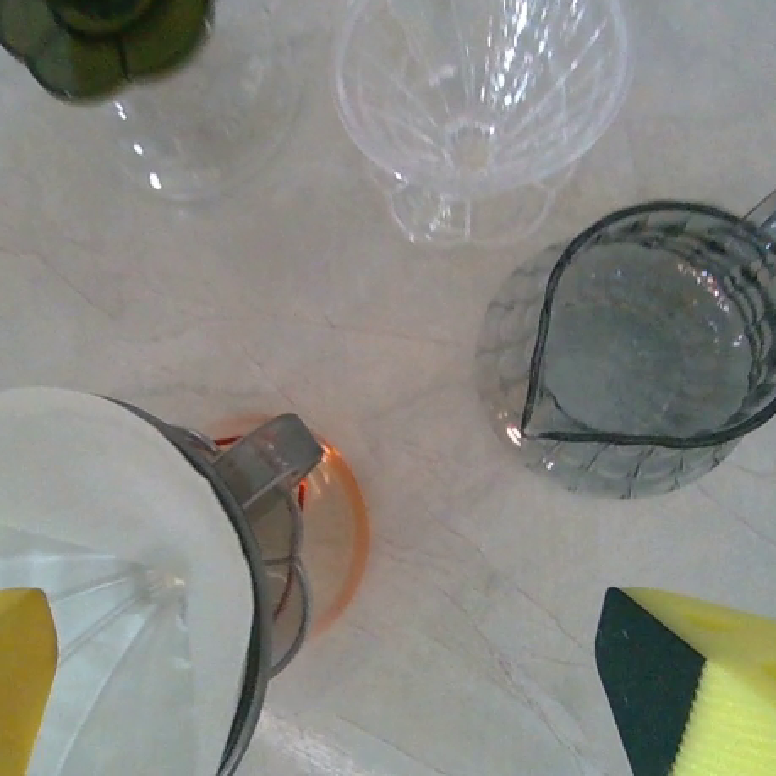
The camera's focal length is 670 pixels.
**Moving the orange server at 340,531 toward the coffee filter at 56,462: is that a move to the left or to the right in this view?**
left

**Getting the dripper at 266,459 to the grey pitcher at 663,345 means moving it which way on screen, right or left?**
right

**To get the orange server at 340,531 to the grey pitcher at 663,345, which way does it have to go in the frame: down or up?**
up

